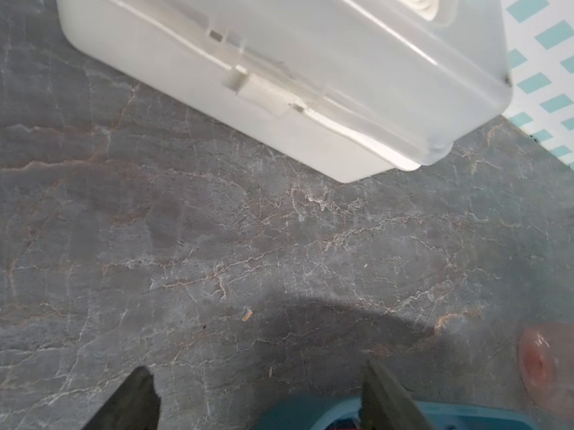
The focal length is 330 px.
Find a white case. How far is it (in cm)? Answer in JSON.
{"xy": [322, 29], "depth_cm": 16.0}
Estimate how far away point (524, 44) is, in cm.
41.0
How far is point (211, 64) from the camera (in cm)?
18.5
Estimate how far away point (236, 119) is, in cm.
23.7
